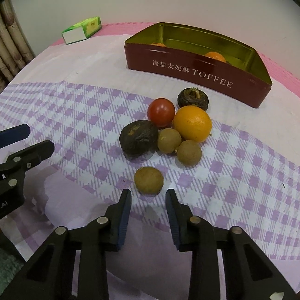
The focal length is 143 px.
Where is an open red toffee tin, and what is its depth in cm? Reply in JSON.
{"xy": [195, 69], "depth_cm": 16.4}
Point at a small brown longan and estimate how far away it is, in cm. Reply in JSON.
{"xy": [148, 180], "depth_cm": 11.6}
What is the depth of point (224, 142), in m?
0.15
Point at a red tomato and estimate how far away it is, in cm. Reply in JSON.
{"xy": [160, 111], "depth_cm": 13.8}
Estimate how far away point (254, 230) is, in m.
0.10
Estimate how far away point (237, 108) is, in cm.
16.6
